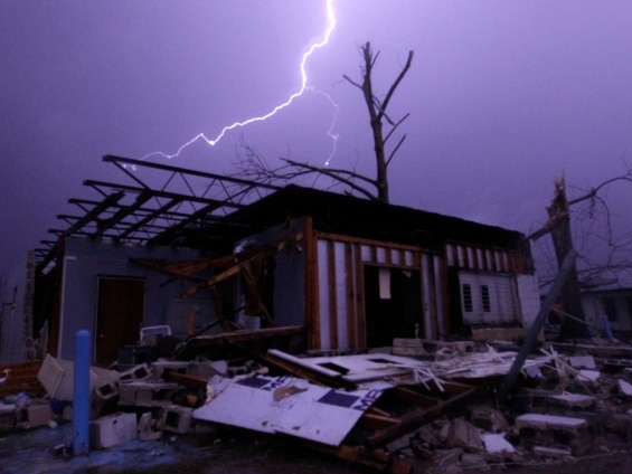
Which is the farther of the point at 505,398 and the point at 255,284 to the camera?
the point at 255,284

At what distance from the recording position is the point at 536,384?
7.56 meters

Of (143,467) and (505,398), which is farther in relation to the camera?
(505,398)

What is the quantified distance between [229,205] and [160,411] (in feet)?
18.0

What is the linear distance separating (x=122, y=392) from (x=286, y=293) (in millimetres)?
4843

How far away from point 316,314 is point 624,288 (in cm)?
2423

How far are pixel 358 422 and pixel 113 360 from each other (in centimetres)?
980

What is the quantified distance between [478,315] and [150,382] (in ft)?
31.5

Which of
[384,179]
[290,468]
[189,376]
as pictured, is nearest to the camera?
[290,468]

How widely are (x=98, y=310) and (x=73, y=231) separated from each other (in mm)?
2343

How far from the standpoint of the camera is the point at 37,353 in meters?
13.5

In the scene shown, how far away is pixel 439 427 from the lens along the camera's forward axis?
236 inches

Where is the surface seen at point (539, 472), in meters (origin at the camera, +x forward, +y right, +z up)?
(4.74, 2.20, -2.31)

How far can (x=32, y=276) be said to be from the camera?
45.2 ft

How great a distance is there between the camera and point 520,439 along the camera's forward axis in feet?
18.2

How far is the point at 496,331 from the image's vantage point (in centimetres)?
1391

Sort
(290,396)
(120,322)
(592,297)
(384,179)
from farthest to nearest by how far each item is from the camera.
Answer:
(592,297) > (384,179) > (120,322) > (290,396)

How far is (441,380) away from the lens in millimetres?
7074

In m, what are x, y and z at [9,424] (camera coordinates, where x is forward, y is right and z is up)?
(7.08, -4.63, -2.83)

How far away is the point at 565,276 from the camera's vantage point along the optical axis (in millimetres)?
5945

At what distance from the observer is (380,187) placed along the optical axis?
66.4 feet

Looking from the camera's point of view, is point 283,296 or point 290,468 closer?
point 290,468

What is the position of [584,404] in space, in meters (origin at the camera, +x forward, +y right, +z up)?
(6.20, 3.44, -2.15)
